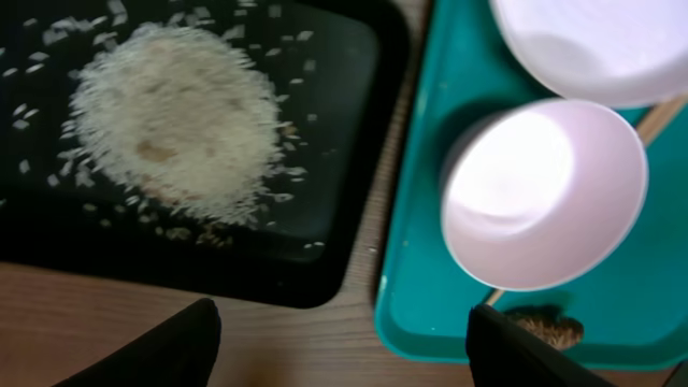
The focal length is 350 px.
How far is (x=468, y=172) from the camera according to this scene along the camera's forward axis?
0.751 feet

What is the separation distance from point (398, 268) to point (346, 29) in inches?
6.63

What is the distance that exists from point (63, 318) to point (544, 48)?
0.382 m

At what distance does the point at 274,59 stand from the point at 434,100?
0.101 m

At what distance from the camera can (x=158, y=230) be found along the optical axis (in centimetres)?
23.7

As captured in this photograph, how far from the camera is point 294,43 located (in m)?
0.201

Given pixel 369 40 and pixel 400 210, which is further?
pixel 400 210

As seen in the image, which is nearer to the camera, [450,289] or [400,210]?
[400,210]

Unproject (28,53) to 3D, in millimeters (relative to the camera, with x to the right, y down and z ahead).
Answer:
(-175, -78, 191)

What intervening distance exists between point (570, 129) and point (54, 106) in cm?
31.0

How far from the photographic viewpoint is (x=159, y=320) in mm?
268

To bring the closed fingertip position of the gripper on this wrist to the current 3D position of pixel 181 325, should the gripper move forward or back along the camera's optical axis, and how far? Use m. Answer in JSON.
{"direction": "back", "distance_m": 0.020}

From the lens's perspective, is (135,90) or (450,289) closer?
(135,90)

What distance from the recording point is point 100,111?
7.99 inches

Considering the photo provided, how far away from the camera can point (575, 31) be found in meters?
0.207

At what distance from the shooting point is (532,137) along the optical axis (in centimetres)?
22.3

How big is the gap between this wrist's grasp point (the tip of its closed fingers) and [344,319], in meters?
0.199

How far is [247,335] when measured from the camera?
0.921 feet

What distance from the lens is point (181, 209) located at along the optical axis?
231 mm

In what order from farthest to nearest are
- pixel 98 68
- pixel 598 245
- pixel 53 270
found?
pixel 53 270 → pixel 598 245 → pixel 98 68

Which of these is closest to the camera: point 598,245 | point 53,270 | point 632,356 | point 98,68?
point 98,68

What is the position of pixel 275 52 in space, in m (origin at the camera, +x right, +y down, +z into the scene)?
(-0.040, -0.083, 0.202)

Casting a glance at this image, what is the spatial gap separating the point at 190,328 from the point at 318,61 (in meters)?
0.168

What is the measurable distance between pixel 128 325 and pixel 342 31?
0.867 feet

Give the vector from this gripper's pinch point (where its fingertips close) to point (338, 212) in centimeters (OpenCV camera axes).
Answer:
(-0.4, -2.1, 14.8)

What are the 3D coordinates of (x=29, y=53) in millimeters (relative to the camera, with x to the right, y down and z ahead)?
(-175, -78, 191)

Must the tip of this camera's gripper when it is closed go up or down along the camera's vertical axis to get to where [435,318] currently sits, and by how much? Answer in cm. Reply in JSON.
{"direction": "down", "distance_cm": 6.9}
